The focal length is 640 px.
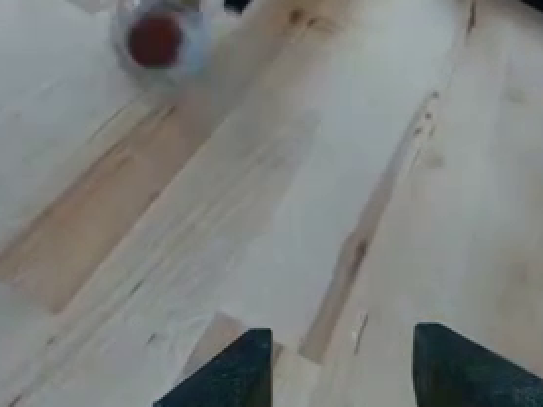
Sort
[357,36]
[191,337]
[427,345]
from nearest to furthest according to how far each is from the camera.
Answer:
1. [427,345]
2. [191,337]
3. [357,36]

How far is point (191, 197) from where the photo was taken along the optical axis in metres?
0.266

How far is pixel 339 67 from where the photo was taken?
37.9 centimetres

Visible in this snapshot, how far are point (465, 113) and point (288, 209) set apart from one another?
0.168 meters

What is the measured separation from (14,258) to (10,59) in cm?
11.2

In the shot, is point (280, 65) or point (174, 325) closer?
point (174, 325)

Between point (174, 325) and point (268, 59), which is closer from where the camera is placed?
point (174, 325)

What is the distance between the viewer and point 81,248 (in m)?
0.230

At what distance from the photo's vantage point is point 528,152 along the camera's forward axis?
1.266 ft

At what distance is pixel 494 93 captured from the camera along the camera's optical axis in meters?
0.425

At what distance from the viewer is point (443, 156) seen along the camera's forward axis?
0.351m

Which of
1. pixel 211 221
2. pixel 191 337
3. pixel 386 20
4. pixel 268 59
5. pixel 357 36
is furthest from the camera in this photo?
pixel 386 20

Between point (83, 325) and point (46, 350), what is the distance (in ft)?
0.049

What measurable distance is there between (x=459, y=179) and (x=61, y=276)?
0.705 feet

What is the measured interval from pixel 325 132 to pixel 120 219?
4.98 inches

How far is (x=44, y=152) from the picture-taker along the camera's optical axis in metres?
0.256

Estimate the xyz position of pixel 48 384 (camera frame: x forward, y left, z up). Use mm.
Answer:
(191, 68, -55)

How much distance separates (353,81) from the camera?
1.226 ft

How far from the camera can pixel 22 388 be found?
7.38 inches

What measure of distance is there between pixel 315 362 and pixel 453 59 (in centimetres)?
27.9

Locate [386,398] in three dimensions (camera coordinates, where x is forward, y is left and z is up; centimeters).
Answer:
(22.8, -4.2, -7.1)

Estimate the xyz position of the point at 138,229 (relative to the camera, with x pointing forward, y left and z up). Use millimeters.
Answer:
(245, 51, -10)

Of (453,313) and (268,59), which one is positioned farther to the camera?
(268,59)
